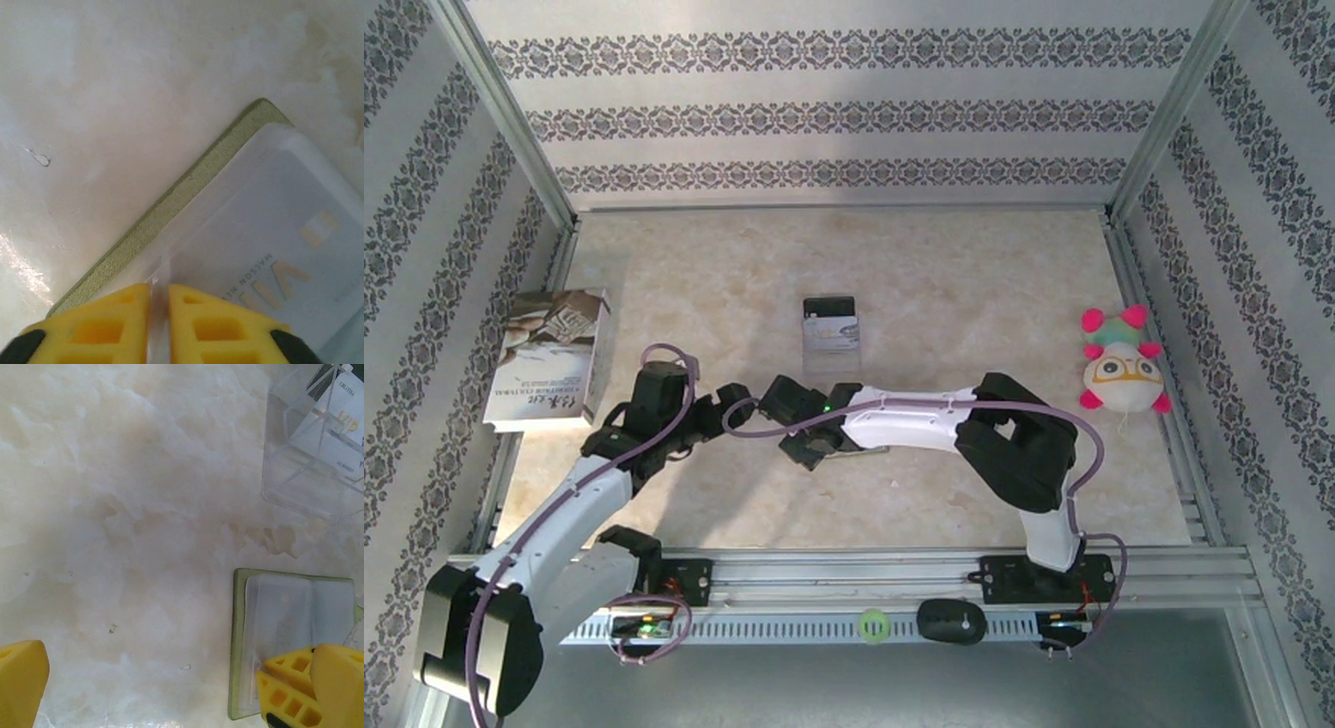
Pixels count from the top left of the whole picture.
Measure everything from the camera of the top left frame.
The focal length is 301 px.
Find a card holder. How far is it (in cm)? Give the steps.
Position in the image: (271, 221)
Endpoints: (189, 203), (327, 340)
Size in pixels = √((327 - 189)² + (340 - 203)²) = 194 px
Actual size ≈ 6.4 cm
Depth = focal length · actual size / size in pixels = 301 · 6.4 / 194 = 9.9 cm
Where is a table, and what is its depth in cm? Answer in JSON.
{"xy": [28, 91], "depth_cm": 9.5}
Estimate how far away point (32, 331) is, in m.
0.063
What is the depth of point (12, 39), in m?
0.094
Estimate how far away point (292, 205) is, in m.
0.096
